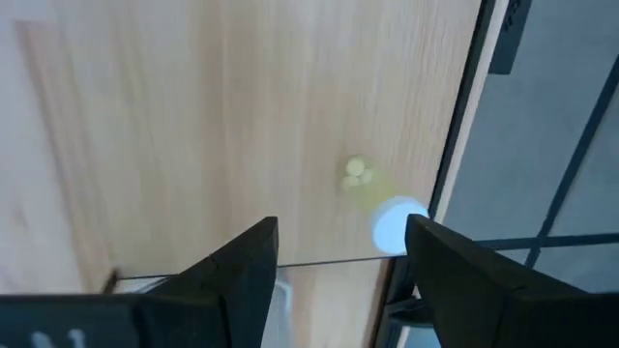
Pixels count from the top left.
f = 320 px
Q1. Relative to the gripper, how far over to the left or right is the small pale yellow-green medicine bottle at column 368, row 187?
[A] right: 24 millimetres
[B] left: 24 millimetres
A1. A

